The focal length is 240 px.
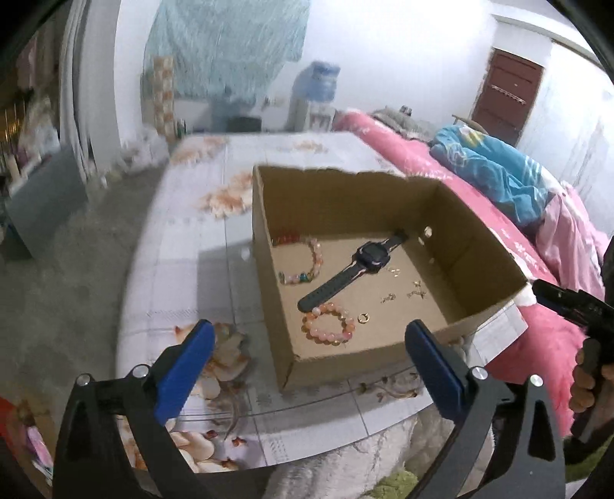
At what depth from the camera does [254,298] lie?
0.263 metres

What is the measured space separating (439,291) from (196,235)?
36.8 centimetres

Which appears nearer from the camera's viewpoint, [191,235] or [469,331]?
[469,331]

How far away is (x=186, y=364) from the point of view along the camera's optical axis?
0.076 m

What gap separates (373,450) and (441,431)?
104mm

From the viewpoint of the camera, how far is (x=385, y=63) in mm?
1561

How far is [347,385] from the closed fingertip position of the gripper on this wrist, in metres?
0.129

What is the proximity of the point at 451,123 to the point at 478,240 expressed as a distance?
2.902 m

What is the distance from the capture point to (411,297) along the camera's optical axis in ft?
0.980

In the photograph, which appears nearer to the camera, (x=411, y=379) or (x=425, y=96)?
(x=411, y=379)

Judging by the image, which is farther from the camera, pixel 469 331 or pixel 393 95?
pixel 393 95

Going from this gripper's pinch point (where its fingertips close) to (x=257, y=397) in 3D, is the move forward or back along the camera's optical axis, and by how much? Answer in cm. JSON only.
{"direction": "forward", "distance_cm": 5.8}

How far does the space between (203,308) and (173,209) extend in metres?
0.202

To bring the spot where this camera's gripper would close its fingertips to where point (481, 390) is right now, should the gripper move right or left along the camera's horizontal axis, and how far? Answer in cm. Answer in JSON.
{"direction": "right", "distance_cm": 5.7}

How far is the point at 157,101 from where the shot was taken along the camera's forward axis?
126.2 centimetres

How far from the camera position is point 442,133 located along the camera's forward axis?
2.469ft

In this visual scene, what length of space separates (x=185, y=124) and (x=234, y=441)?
223.3 cm

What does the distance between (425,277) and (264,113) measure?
208.6 centimetres

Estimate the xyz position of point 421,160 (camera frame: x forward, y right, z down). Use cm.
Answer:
(62.1, 34.9, -30.5)

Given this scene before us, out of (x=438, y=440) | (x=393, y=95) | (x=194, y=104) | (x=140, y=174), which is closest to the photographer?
(x=438, y=440)

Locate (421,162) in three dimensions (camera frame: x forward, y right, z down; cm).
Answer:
(60.3, 33.7, -28.9)

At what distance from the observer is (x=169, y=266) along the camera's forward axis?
0.266m

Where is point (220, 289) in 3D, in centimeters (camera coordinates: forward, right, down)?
(26.2, -10.3, 3.5)

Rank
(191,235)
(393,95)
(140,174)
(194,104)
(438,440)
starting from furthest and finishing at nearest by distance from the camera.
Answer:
(393,95)
(194,104)
(140,174)
(191,235)
(438,440)

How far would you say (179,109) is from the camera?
4.935 ft

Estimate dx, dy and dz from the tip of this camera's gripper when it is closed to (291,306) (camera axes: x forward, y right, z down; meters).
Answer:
(0.132, -0.018, 0.018)

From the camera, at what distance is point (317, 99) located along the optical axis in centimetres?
166.7
